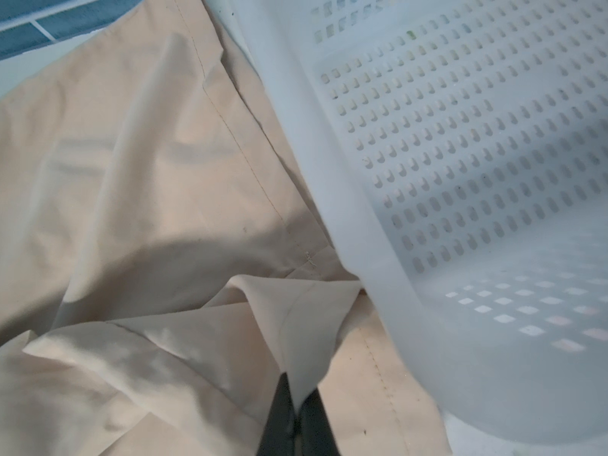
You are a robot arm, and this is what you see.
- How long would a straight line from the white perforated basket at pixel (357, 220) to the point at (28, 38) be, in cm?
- approx. 43.3 cm
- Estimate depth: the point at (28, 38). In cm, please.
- approx. 28.5 cm
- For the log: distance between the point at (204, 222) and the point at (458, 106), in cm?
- approx. 21.7 cm
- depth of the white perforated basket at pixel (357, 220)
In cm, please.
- approx. 9.7 cm
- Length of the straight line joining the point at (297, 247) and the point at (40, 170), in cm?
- approx. 25.9 cm
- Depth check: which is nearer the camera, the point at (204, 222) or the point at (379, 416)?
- the point at (379, 416)
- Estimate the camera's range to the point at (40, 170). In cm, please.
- approx. 23.5 cm
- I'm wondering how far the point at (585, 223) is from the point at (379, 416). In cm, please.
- approx. 18.2 cm
